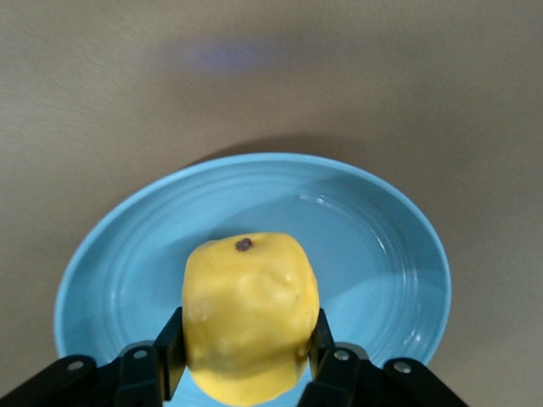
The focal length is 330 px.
plate (x, y): (373, 247)
the spot at pixel (369, 86) → the spot at pixel (506, 190) length (centimetres): 10.4
farthest of the spot at pixel (204, 316) and the spot at pixel (465, 292): spot at pixel (465, 292)
